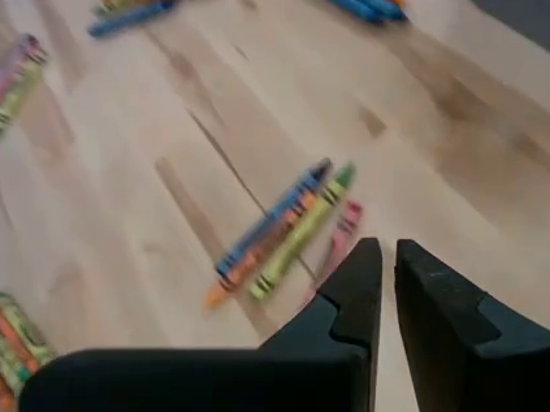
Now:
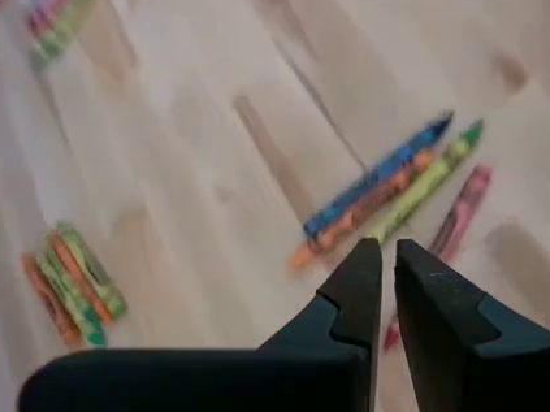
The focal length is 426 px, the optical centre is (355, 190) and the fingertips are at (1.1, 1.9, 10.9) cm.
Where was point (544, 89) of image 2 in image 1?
[398, 135]
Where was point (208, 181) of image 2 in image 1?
[136, 239]
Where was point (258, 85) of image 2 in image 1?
[175, 148]
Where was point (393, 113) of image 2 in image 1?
[284, 163]
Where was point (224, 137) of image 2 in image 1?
[148, 197]
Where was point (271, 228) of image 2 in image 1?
[190, 273]
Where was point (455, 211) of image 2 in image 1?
[336, 241]
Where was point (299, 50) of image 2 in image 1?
[208, 116]
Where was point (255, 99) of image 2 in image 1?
[173, 160]
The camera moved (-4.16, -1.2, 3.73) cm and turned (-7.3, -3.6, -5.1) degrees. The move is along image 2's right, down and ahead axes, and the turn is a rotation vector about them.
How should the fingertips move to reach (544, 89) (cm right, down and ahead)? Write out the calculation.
Same point in image 1: (398, 135)
Lens distortion: small
With the camera's turn undone = (398, 135) rotated by (7.3, 3.6, 5.1) degrees = (434, 83)
Shift in x = 434 - 544 = -110 px
Pixels from centre = 434 - 355 = 79 px
Depth = (focal length * move right - pixels from centre * move ahead) / shift = (426 * (-4.16) - 79 * 3.73) / (-110) = (-1772.16 - 294.67) / (-110) = -2066.83 / (-110) = 18.8 cm
Right of the camera = (x - centre x) * depth / focal length = (544 - 355) * 18.8 / 426 = 8.3 cm
Down from the camera = (y - centre y) * depth / focal length = (89 - 190) * 18.8 / 426 = -4.5 cm
Offset = (right, down, depth) - fingertips = (8.3, -4.5, 18.8) - (1.1, 1.9, 10.9) = (7.2, -6.4, 7.9) cm
Would the fingertips close on that exact spot? no
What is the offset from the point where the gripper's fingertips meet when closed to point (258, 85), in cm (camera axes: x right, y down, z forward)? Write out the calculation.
Same point in image 1: (175, 148)
Lens distortion: small
With the camera's turn undone = (175, 148) rotated by (7.3, 3.6, 5.1) degrees = (209, 79)
Shift in x = 209 - 258 = -49 px
Pixels from centre = 209 - 355 = -146 px
Depth = (focal length * move right - pixels from centre * move ahead) / shift = (426 * (-4.16) - (-146) * 3.73) / (-49) = (-1772.16 - (-544.58)) / (-49) = -1227.58 / (-49) = 25.1 cm
Right of the camera = (x - centre x) * depth / focal length = (258 - 355) * 25.1 / 426 = -5.7 cm
Down from the camera = (y - centre y) * depth / focal length = (85 - 190) * 25.1 / 426 = -6.2 cm
Offset = (right, down, depth) - fingertips = (-5.7, -6.2, 25.1) - (1.1, 1.9, 10.9) = (-6.8, -8.1, 14.2) cm
Would the fingertips close on that exact spot? no
